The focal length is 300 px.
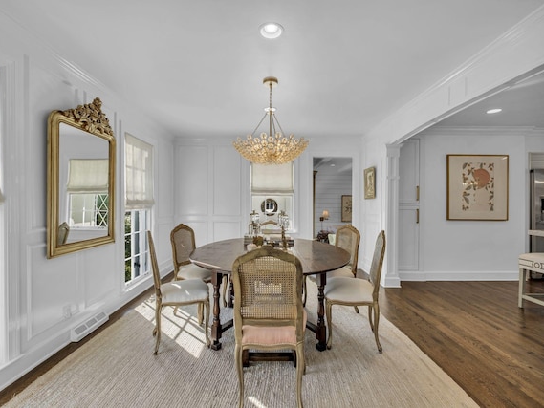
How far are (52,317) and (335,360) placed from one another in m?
2.34

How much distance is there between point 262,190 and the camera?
5.56m

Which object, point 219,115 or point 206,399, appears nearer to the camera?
point 206,399

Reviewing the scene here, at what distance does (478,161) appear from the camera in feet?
15.6

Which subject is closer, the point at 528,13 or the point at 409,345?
the point at 528,13

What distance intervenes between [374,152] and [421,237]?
156 cm

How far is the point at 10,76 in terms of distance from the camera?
2009 mm

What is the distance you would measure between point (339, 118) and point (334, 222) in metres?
5.17

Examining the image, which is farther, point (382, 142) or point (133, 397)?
point (382, 142)

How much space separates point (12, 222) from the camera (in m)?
2.05

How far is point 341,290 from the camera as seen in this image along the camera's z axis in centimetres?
260

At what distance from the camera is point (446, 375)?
87.5 inches

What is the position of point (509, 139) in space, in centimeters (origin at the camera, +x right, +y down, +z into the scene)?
(371, -100, 476)

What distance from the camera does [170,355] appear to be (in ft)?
7.95

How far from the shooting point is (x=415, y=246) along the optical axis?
4827 mm

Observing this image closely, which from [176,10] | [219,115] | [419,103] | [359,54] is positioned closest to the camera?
[176,10]

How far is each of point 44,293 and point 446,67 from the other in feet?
12.7

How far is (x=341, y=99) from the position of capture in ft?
11.8

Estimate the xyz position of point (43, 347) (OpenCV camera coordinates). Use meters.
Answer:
(-1.81, 1.13, 2.32)

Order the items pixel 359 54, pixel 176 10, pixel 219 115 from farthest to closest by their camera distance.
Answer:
pixel 219 115
pixel 359 54
pixel 176 10

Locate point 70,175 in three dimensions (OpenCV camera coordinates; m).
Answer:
(-1.77, -0.25, 2.58)

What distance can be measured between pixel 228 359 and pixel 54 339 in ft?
4.79

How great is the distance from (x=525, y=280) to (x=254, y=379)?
367 centimetres
